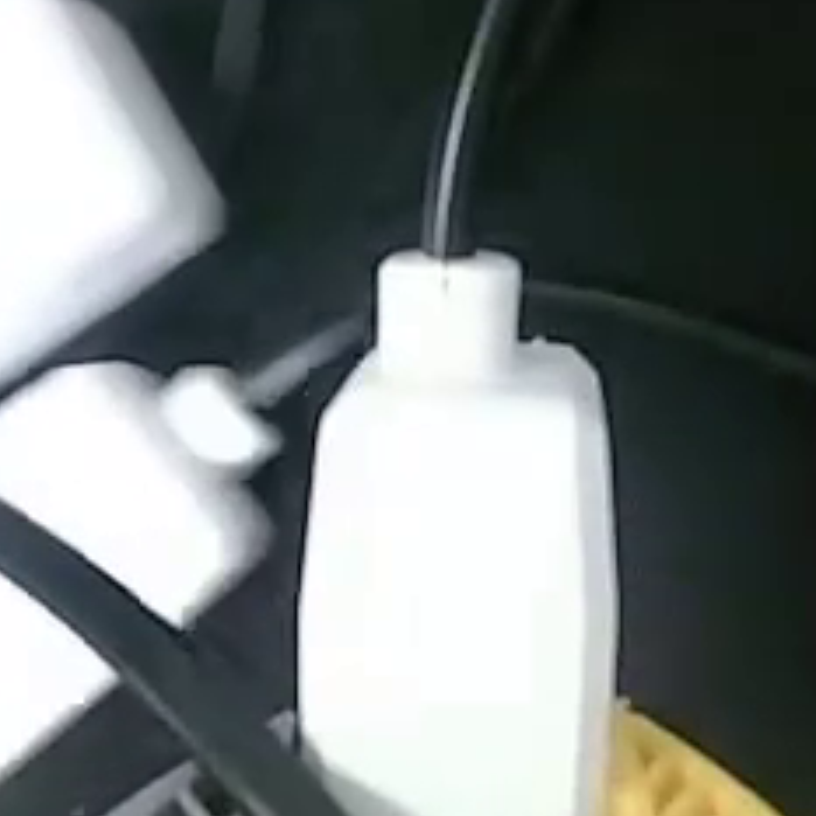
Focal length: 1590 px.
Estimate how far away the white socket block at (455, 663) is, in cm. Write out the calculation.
Physical size ≈ 2.5 cm
Edges: (299, 663), (614, 663)
Apparent size = 614 - 299 = 315 px
Depth = focal length * physical size / apparent size = 1590 * 2.5 / 315 = 12.6 cm
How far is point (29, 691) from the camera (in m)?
0.168
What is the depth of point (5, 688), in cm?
16.8
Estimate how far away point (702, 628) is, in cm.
18.1
